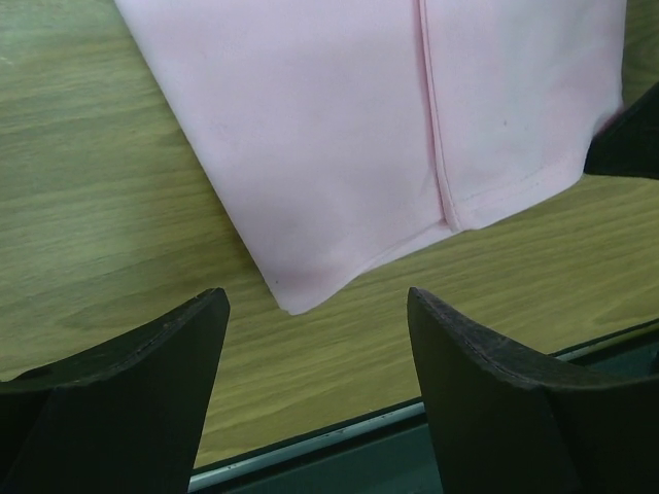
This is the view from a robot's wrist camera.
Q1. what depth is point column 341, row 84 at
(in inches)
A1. 6.4 inches

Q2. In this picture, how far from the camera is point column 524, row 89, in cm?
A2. 18.3 centimeters

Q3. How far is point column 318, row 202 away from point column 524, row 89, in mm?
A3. 108 millimeters

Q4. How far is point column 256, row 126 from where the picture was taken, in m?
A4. 0.159 meters

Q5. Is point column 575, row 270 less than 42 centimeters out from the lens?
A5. yep

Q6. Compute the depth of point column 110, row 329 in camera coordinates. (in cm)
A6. 18.2 centimeters

